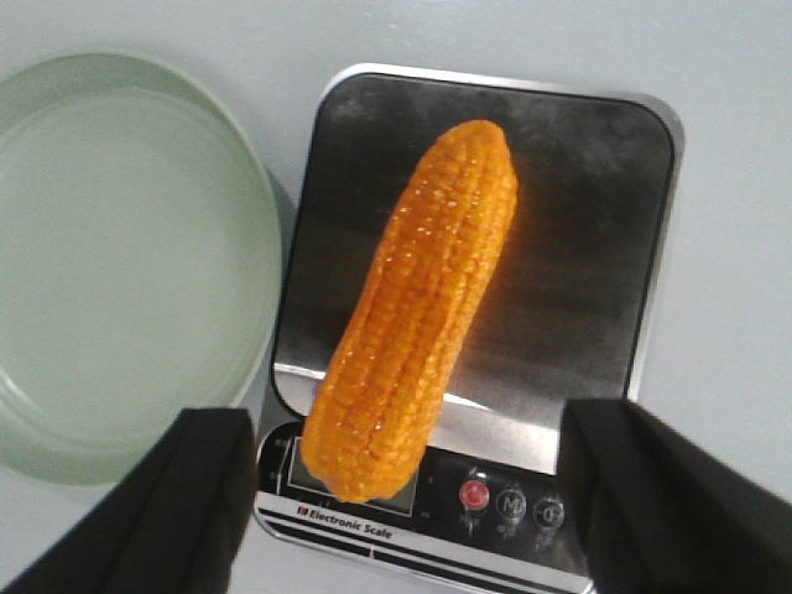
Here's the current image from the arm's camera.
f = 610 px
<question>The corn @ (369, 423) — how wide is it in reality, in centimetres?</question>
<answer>approx. 3.7 centimetres</answer>
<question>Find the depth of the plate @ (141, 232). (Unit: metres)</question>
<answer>approx. 0.297 metres</answer>
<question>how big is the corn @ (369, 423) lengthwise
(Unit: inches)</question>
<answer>approx. 5.4 inches</answer>
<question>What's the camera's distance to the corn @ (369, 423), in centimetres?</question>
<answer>approx. 20.0 centimetres</answer>
